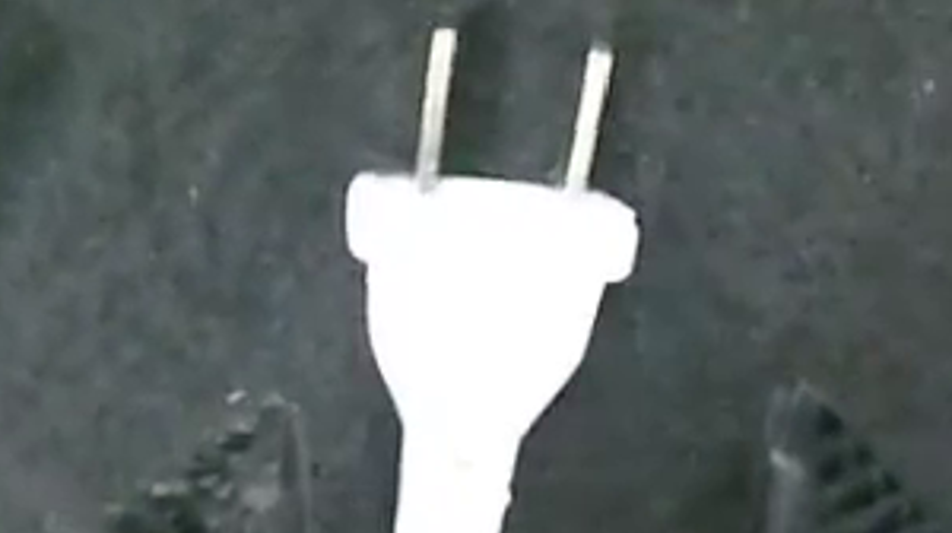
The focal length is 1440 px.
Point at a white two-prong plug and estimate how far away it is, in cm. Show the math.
Position in the image: (493, 274)
Opposite edges: (369, 321), (604, 289)
Size in the image = √((604 − 369)² + (321 − 289)²) = 237 px
True size ≈ 2.1 cm
Depth = focal length × true size / size in the image = 1440 × 2.1 / 237 = 12.8 cm
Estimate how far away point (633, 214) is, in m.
0.128
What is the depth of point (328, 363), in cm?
13.3
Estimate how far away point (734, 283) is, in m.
0.133
